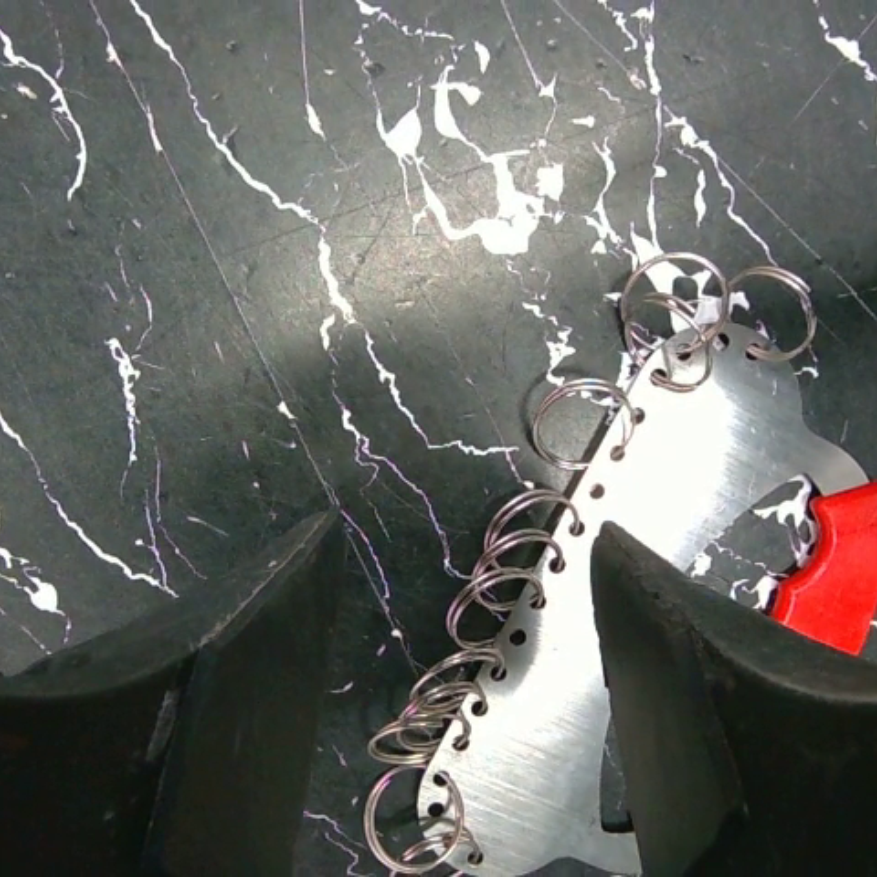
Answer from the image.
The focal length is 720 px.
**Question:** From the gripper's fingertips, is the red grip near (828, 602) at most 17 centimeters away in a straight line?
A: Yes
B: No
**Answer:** A: Yes

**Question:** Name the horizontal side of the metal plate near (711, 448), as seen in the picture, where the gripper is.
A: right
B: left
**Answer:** B: left

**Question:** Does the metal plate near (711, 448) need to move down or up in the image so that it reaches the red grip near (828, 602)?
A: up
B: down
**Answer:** B: down

